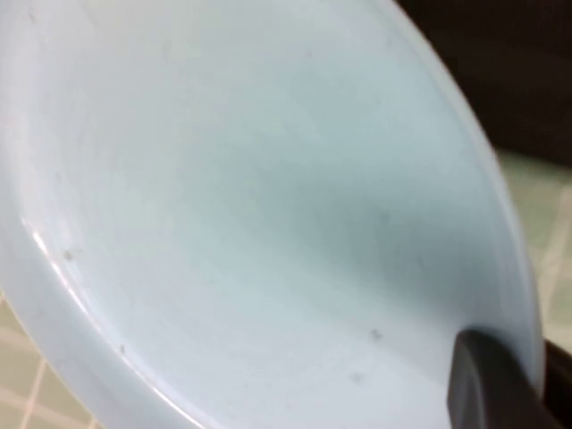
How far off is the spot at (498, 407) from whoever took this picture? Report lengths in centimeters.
About 8.3 cm.
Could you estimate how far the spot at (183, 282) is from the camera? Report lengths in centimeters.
About 19.5 cm.
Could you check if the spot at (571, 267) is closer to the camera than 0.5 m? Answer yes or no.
Yes.
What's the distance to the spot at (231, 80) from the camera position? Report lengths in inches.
About 5.7 in.
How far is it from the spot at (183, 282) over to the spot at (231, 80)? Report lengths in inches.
About 3.2 in.
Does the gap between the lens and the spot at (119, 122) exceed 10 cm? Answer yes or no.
Yes.
